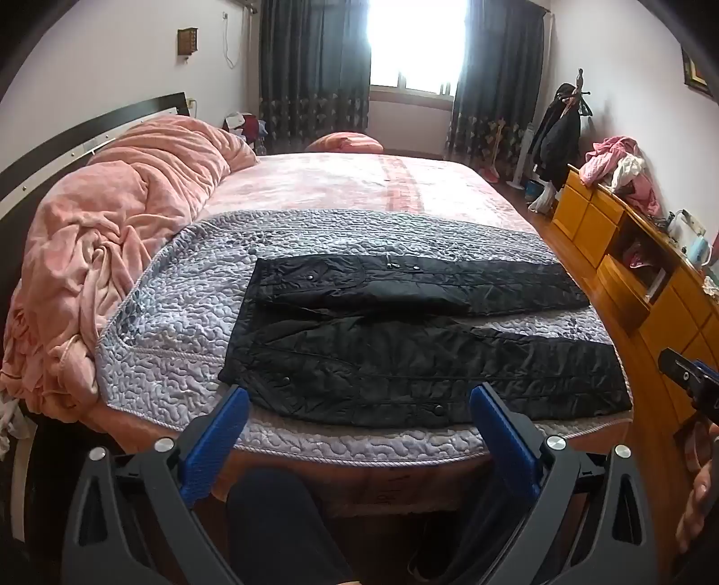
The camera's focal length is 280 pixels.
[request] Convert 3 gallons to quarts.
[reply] 3 gallons is equal to 12 quarts.
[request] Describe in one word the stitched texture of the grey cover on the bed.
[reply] Quilted
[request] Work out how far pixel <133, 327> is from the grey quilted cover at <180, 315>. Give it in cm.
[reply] Approx. 14.2 cm
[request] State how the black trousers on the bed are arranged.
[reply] Laid out flat
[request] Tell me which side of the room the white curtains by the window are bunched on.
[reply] The curtains by the window are dark, not white, and they hang on both sides of it.
